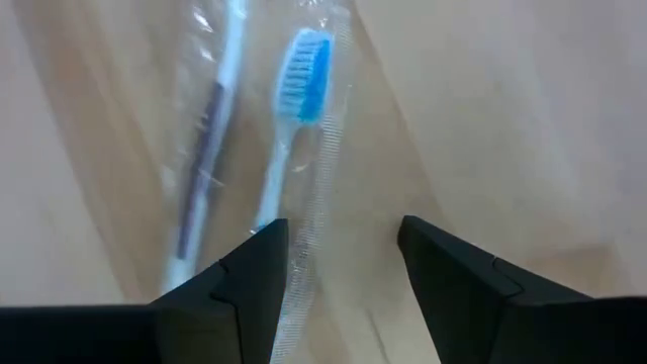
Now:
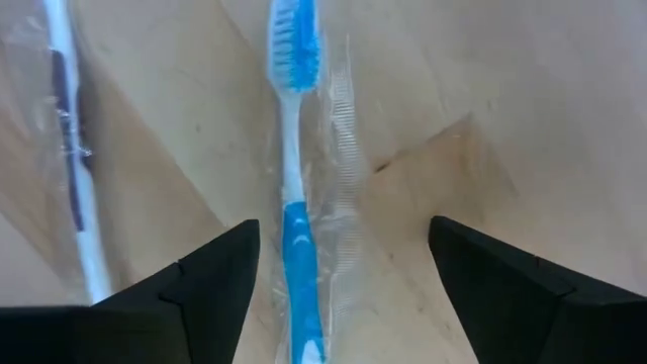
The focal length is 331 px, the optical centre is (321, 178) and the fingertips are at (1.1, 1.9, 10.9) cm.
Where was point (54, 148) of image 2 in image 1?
[185, 169]
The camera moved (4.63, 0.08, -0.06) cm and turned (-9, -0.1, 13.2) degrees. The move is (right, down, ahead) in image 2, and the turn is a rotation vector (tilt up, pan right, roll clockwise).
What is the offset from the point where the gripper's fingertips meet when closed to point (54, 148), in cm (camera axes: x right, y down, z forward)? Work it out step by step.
In image 1: (185, 169)
Lens distortion: small
Without the rotation = (185, 169) rotated by (9, 0.1, -13.2) degrees = (180, 149)
Shift in x = 180 - 54 = 126 px
Pixels from centre = 180 - 321 = -141 px
Depth = (focal length × move right - pixels from centre × move ahead) / shift = (331 × 4.63 - (-141) × (-0.06)) / 126 = (1532.53 - 8.46) / 126 = 1524.07 / 126 = 12.1 cm
Right of the camera = (x - centre x) × depth / focal length = (54 - 321) × 12.1 / 331 = -9.8 cm
Down from the camera = (y - centre y) × depth / focal length = (148 - 178) × 12.1 / 331 = -1.1 cm
From the fingertips = (right, down, depth) - fingertips = (-9.8, -1.1, 12.1) - (1.1, 1.9, 10.9) = (-10.9, -3.0, 1.2) cm
Is that point where the fingertips would close? no
